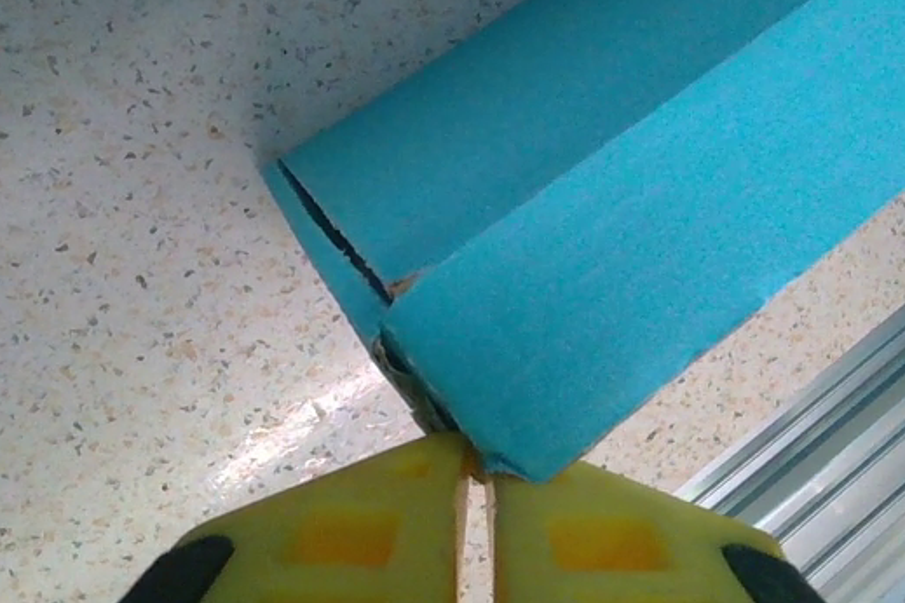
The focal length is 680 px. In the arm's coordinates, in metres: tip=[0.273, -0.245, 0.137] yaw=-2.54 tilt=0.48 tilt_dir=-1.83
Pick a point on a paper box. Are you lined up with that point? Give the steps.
Paper box: pixel (673, 154)
Going straight down, the gripper lands at: (327, 269)
Offset right in the picture ≈ 0.029 m
Offset up in the picture ≈ 0.043 m
Picture right, in the arm's axes = (cos(yaw), sin(yaw)) = (cos(-2.54), sin(-2.54)) = (-0.824, -0.566)
Picture up, in the arm's axes = (-sin(yaw), cos(yaw)) = (0.566, -0.824)
Move = offset right × picture right + offset up × picture up = 0.029 × (-0.824, -0.566) + 0.043 × (0.566, -0.824) = (0.000, -0.052) m
New position = tip + move = (0.273, -0.245) + (0.000, -0.052) = (0.273, -0.297) m
Distance to move = √(0.000² + (-0.052)²) = 0.052 m
Lined up (within 0.02 m)? 0.052 ≥ 0.02, so no
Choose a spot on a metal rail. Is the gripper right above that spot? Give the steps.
Metal rail: pixel (883, 417)
Going straight down, the gripper lands at: (327, 269)
Offset right in the picture ≈ 0.254 m
Offset up in the picture ≈ -0.093 m
Picture right, in the arm's axes = (cos(yaw), sin(yaw)) = (cos(-2.54), sin(-2.54)) = (-0.824, -0.566)
Picture up, in the arm's axes = (-sin(yaw), cos(yaw)) = (0.566, -0.824)
Move = offset right × picture right + offset up × picture up = 0.254 × (-0.824, -0.566) + (-0.093) × (0.566, -0.824) = (-0.262, -0.067) m
New position = tip + move = (0.273, -0.245) + (-0.262, -0.067) = (0.011, -0.312) m
Distance to move = √((-0.262)² + (-0.067)²) = 0.270 m
Lined up (within 0.02 m)? 0.270 ≥ 0.02, so no
